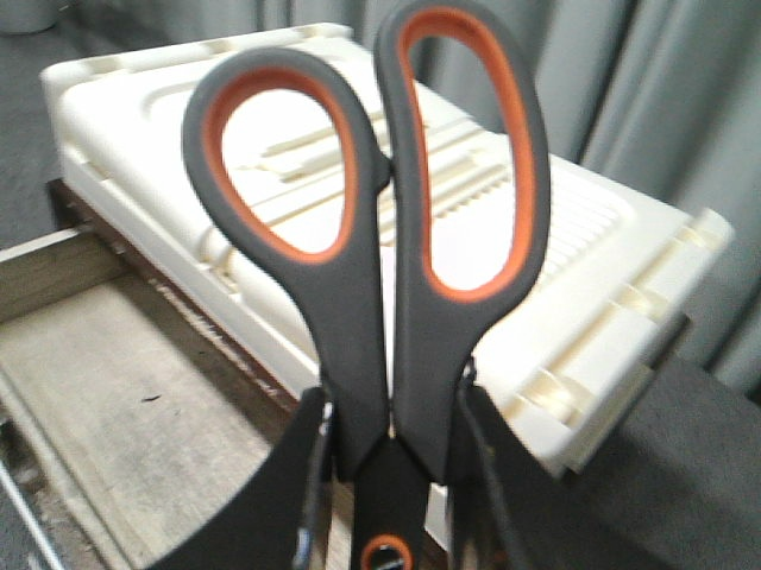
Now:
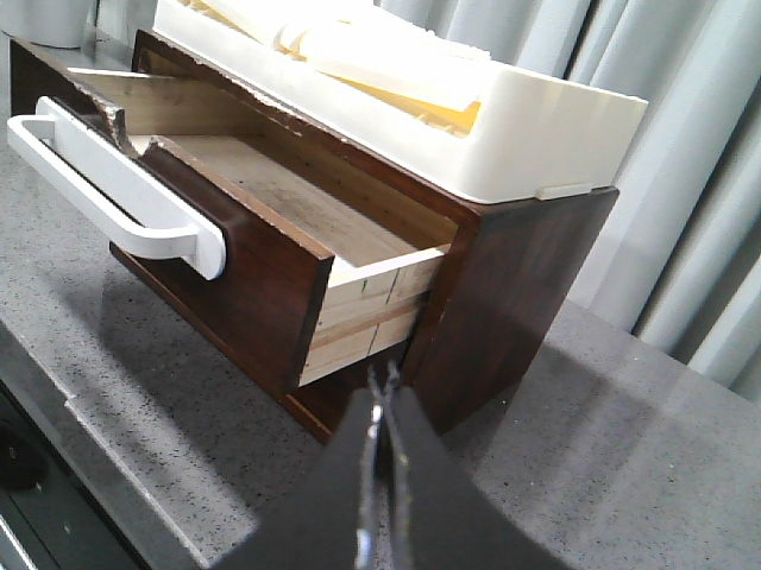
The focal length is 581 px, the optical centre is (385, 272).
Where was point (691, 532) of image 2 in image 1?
out of view
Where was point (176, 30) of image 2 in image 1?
[90, 192]
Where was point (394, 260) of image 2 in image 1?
out of view
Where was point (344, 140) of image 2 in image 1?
hidden
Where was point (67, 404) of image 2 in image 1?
out of view
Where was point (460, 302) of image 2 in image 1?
out of view
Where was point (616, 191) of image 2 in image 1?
[689, 323]
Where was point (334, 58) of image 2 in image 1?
[273, 309]
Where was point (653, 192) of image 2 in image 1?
[740, 219]
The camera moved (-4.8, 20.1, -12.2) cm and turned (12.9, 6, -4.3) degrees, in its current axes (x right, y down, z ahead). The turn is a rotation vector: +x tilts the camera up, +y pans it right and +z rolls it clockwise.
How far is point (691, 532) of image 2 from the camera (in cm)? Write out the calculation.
Same point in image 1: out of view, so can't triangulate
Estimated depth ~ 46.5 cm
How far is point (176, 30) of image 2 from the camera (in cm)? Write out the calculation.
Same point in image 1: (90, 192)
Lens distortion: small
Without the rotation = (90, 192) rotated by (-12.9, -6, 4.3) degrees = (15, 297)
Parallax in y = 297 - 30 = 267 px
Pixels from centre = 297 - 272 = 25 px
Depth = (focal length * move down - pixels from centre * move ahead) / parallax = (581 * 20.1 - 25 * (-12.2)) / 267 = (11678.1 - (-305)) / 267 = 11983.1 / 267 = 44.9 cm
